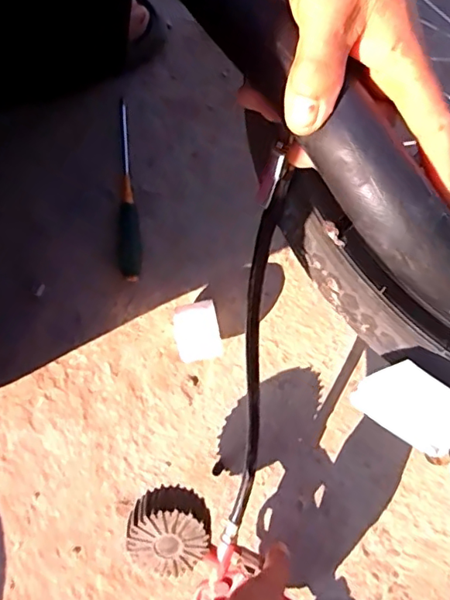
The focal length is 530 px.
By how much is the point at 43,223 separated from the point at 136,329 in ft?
0.525

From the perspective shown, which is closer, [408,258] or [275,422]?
[408,258]

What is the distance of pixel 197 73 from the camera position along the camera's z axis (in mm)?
590

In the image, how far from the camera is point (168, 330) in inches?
23.13

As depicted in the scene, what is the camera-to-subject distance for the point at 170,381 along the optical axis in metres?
0.583

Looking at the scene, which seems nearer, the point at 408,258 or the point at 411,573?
the point at 408,258

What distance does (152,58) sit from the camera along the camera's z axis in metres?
0.599

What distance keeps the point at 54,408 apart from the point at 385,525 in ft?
1.204

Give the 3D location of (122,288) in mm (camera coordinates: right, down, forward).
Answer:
(-114, -18, 591)

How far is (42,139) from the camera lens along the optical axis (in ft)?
1.904

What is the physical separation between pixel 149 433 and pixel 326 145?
405mm

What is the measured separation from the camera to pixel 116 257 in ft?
1.940

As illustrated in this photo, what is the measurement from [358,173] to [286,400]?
0.365 metres

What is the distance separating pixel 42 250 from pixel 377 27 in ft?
1.501

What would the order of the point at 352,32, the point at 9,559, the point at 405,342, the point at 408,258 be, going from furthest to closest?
the point at 9,559 > the point at 405,342 > the point at 408,258 > the point at 352,32

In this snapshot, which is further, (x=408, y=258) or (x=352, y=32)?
(x=408, y=258)

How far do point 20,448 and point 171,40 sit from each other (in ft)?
1.589

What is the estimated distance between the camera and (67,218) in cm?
59.4

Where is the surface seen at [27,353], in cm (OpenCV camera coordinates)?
(-21.1, 5.2, 57.9)

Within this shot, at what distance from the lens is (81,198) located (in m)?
0.590

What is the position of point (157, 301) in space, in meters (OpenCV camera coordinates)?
(-0.075, -0.003, 0.591)

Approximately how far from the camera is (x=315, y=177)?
0.337 metres

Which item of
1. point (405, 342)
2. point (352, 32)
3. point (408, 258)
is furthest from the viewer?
point (405, 342)
